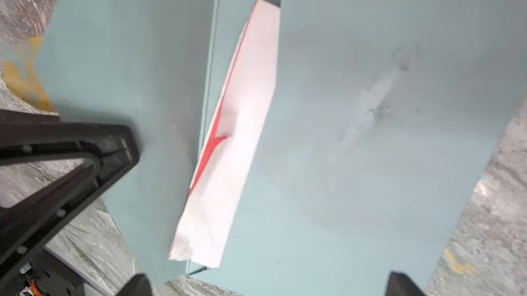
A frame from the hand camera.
Estimate the distance between the camera and the paper @ (x=220, y=177). (Unit: mm)
163 millimetres.
Q: lateral offset of the paper @ (x=220, y=177) from the end effector's fingertips. (Unit: mm)
23 millimetres left.
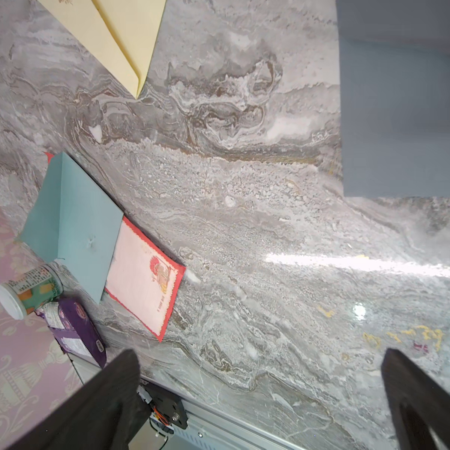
Estimate the distance between the camera and the envelope @ (x=116, y=27). (Unit: mm)
217 millimetres.
Q: lateral offset of the envelope @ (x=116, y=27) from the end effector's fingertips. (Unit: mm)
125 millimetres left.
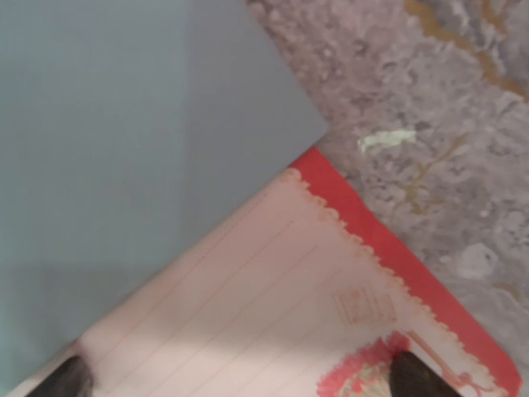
Estimate the distance between the camera and the paper @ (x=240, y=358). (Unit: mm)
94 millimetres.
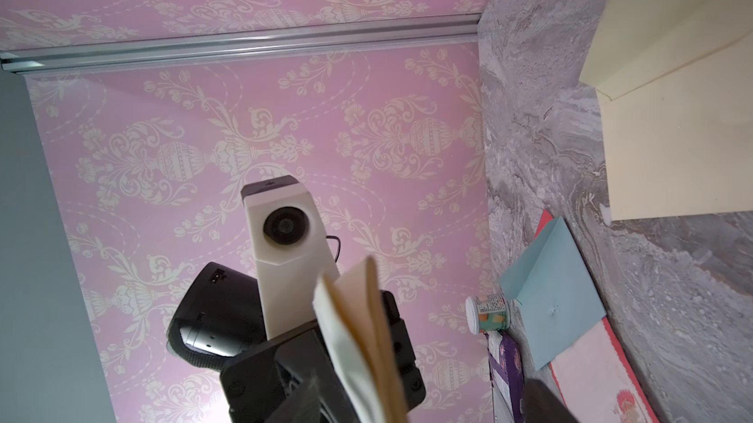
Estimate the distance between the camera and the paper @ (x=547, y=282). (Unit: mm)
396 millimetres.
